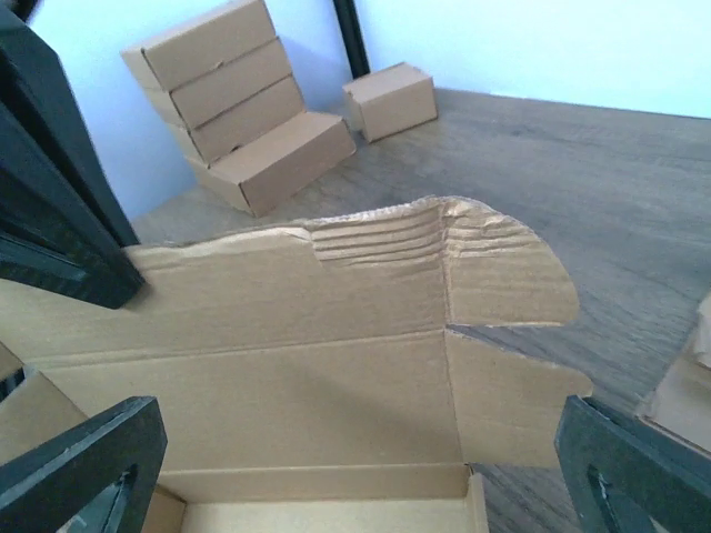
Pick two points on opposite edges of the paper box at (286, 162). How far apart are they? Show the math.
Real size ≈ 20.3 cm
Endpoints: (216, 191), (349, 136)
Apparent size = √((349 - 216)² + (191 - 136)²) = 144 px
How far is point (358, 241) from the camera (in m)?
0.123
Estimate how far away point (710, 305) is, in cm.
28.8
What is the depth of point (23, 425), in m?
0.181
